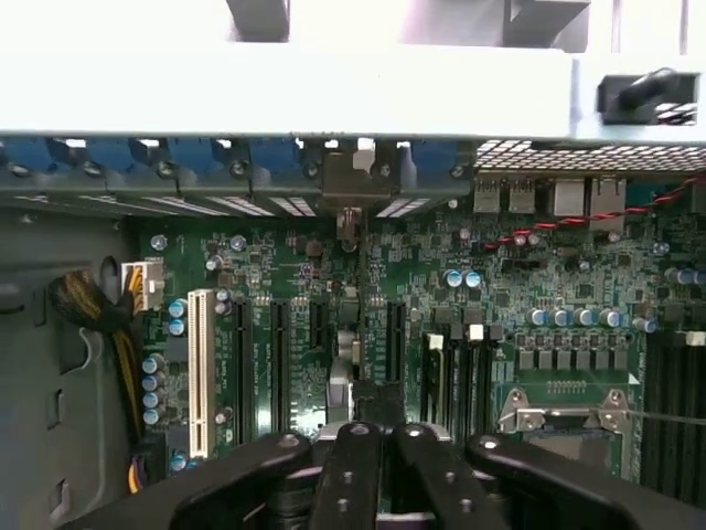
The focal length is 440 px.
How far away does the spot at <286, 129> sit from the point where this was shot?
8.0cm
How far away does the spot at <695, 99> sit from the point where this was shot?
8.3cm
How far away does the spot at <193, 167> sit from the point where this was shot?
11.3cm
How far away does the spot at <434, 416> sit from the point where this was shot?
23.1cm
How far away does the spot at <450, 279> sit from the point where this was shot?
22.8cm
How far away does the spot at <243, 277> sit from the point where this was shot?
23.0cm
